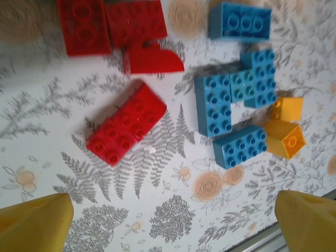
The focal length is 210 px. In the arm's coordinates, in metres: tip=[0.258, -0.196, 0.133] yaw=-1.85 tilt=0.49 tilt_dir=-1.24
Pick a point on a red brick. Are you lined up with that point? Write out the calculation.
Red brick: pixel (126, 123)
Spot straight below the gripper: (128, 147)
Error right in the picture ≈ -0.001 m
Error up in the picture ≈ 0.022 m
Picture right, in the arm's axes = (cos(yaw), sin(yaw)) = (cos(-1.85), sin(-1.85)) = (-0.276, -0.961)
Picture up, in the arm's axes = (-sin(yaw), cos(yaw)) = (0.961, -0.276)
Move = error right × picture right + error up × picture up = -0.001 × (-0.276, -0.961) + 0.022 × (0.961, -0.276) = (0.021, -0.005) m
Target = tip + move = (0.258, -0.196) + (0.021, -0.005) = (0.279, -0.201) m
Length of the move = √(0.021² + (-0.005)²) = 0.022 m
Lined up (within 0.02 m)? 0.022 ≥ 0.02, so no
